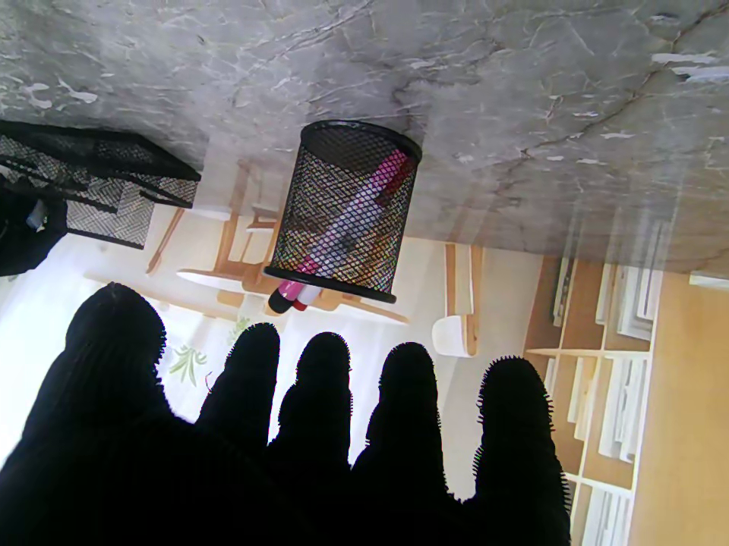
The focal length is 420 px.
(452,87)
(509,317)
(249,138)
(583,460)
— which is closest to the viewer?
(452,87)

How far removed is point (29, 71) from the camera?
0.819 ft

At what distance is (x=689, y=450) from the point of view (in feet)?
1.355

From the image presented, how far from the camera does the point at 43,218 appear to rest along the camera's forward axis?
0.419 meters

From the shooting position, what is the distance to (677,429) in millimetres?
420

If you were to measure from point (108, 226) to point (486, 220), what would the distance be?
1.235ft

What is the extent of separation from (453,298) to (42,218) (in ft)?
1.590

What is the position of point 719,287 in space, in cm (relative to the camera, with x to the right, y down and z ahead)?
(34.3, 1.5, 45.3)

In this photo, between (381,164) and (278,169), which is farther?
(278,169)

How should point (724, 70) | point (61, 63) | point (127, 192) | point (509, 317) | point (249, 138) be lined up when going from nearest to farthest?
point (724, 70) < point (61, 63) < point (249, 138) < point (127, 192) < point (509, 317)

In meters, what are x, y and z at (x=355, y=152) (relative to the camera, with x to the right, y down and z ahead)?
(-0.007, -0.072, 0.252)

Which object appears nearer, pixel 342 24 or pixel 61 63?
pixel 342 24

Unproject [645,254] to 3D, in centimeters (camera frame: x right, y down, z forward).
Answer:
(25.1, -1.6, 41.2)

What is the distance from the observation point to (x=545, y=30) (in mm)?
150

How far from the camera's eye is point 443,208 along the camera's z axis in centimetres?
39.9

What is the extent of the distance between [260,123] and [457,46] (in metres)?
0.149

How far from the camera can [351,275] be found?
0.824 feet

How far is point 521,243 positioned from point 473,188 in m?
0.169

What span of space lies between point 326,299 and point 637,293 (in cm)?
34.4

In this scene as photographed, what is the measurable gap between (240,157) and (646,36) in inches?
11.45

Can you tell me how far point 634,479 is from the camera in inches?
16.23

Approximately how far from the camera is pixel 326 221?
25.7cm

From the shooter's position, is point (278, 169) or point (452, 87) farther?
point (278, 169)
